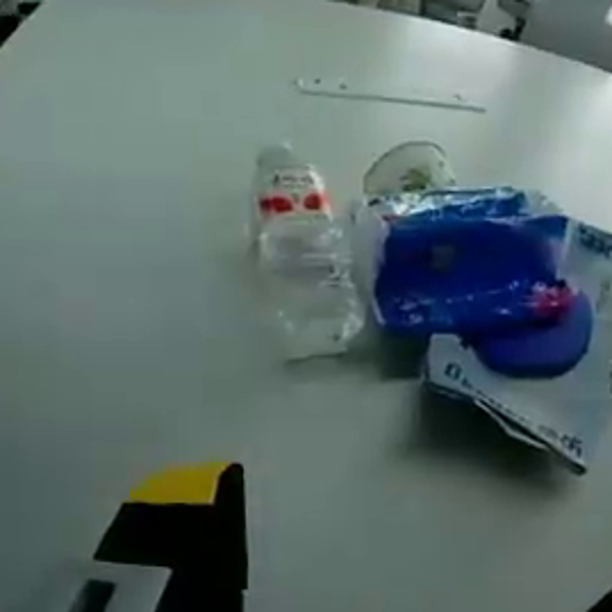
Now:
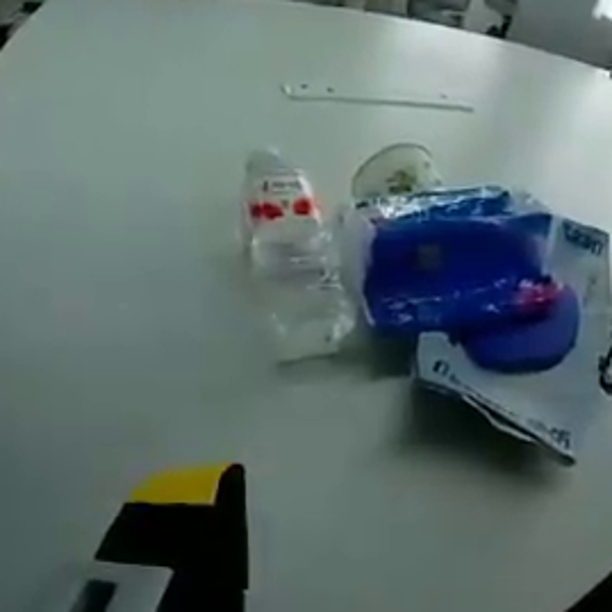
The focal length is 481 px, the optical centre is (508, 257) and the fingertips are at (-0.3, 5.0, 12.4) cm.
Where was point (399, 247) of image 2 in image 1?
[412, 246]
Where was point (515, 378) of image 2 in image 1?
[526, 383]
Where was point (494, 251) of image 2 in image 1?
[509, 253]
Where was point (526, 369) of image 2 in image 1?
[538, 374]
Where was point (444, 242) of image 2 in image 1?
[458, 242]
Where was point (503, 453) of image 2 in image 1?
[511, 459]
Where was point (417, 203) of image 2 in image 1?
[431, 202]
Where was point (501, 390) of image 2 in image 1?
[512, 394]
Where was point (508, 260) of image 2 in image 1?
[522, 262]
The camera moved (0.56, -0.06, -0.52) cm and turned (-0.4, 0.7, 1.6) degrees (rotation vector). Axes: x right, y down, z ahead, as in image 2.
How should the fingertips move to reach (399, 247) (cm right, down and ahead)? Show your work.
Match in image 1: (412, 246)
Lens distortion: small
Corrected for the turn = (412, 246) rotated by (0.4, -0.7, -1.6) degrees = (406, 245)
Shift in x = 406 − 399 = 7 px, too small to triangulate
Depth by eye ≈ 28.0 cm
Right of the camera ≈ -6.5 cm
Down from the camera ≈ -0.6 cm
From the fingertips = (right, down, depth) − fingertips = (-6.5, -0.6, 28.0) − (-0.3, 5.0, 12.4) = (-6.2, -5.6, 15.6) cm
Between the fingers? no
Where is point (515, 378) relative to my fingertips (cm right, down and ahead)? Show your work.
Match in image 1: (526, 383)
Lens distortion: small
Corrected for the turn = (526, 383) rotated by (0.4, -0.7, -1.6) degrees = (524, 379)
Shift in x = 524 − 515 = 9 px, too small to triangulate
Depth by eye ≈ 28.9 cm
Right of the camera = (x − centre x) × depth ÷ focal length = (515 − 508) × 28.9 ÷ 481 = 0.4 cm
Down from the camera = (y − centre y) × depth ÷ focal length = (378 − 257) × 28.9 ÷ 481 = 7.3 cm
From the fingertips = (right, down, depth) − fingertips = (0.4, 7.3, 28.9) − (-0.3, 5.0, 12.4) = (0.7, 2.3, 16.5) cm
Between the fingers? no
